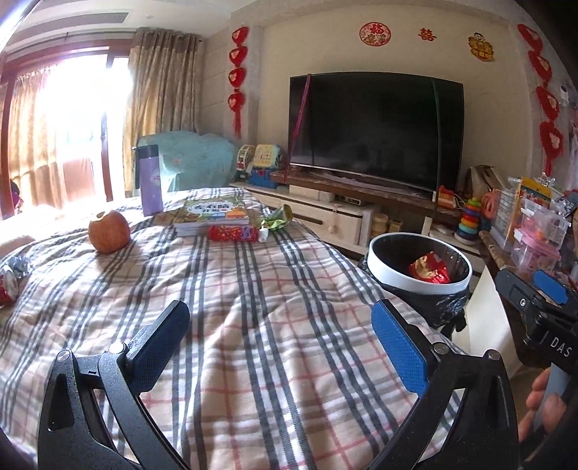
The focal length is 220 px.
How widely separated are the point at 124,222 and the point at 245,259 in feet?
0.87

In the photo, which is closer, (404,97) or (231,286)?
(231,286)

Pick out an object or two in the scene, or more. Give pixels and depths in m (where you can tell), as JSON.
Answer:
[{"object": "red packet", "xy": [233, 233], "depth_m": 0.409}, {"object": "red wrapper", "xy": [429, 271], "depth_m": 0.340}, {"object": "white-rimmed bin", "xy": [419, 286], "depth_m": 0.256}, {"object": "plaid blanket", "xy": [252, 289], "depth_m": 0.284}, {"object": "green wrapper", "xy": [276, 219]}, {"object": "apple", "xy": [108, 231], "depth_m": 0.334}]

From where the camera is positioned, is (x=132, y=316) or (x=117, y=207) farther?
(x=117, y=207)

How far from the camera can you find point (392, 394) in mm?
145

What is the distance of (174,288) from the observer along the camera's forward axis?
27.4 centimetres

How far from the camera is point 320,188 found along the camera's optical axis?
1341 mm

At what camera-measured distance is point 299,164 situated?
1600mm

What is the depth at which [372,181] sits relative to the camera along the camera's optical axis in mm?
1296

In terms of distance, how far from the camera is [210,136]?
203.8 centimetres

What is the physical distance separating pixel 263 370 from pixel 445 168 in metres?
1.33

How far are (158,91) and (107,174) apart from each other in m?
1.09

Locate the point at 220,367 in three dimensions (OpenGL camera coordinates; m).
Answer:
(-0.052, -0.117, -0.172)

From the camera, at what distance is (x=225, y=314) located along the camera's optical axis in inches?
9.41

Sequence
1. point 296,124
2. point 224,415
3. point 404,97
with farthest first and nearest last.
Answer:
point 296,124
point 404,97
point 224,415

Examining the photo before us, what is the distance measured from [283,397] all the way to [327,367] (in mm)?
53

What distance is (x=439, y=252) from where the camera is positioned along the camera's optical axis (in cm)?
37.7

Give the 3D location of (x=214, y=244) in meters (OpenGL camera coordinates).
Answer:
(-0.119, -0.013, -0.404)
